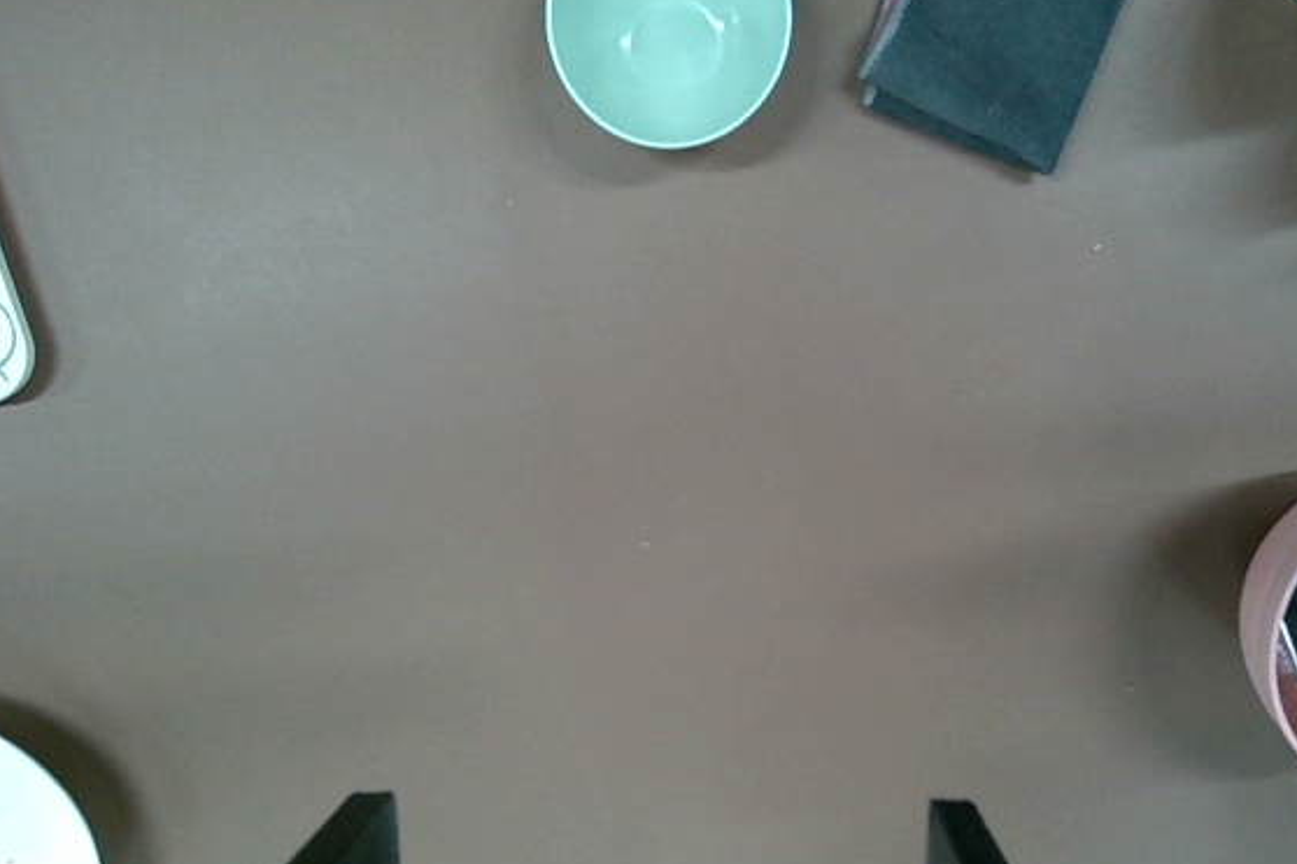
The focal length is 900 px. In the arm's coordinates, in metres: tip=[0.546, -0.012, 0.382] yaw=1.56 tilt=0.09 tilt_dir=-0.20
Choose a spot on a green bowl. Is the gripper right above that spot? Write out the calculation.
Green bowl: pixel (669, 22)
Going straight down, the gripper lands at: (715, 464)
Offset right in the picture: about -0.021 m
Offset up in the picture: about 0.242 m
Picture right, in the arm's axes = (cos(yaw), sin(yaw)) = (cos(1.56), sin(1.56)) = (0.011, 1.000)
Picture up, in the arm's axes = (-sin(yaw), cos(yaw)) = (-1.000, 0.011)
Move = offset right * picture right + offset up * picture up = -0.021 * (0.011, 1.000) + 0.242 * (-1.000, 0.011) = (-0.242, -0.018) m
Target = tip + move = (0.546, -0.012) + (-0.242, -0.018) = (0.304, -0.030) m
Distance to move = sqrt((-0.242)^2 + (-0.018)^2) = 0.243 m
Lined up (within 0.02 m)? 0.243 >= 0.02, so no
